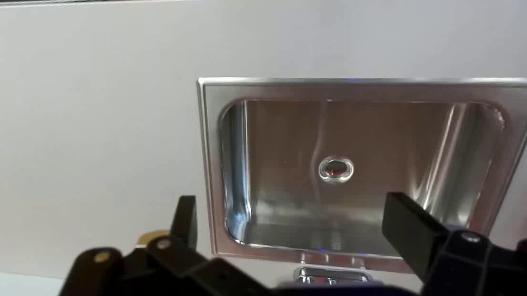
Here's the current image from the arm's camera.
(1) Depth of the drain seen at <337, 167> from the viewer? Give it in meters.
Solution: 0.698
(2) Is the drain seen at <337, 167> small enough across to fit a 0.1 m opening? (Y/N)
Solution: Y
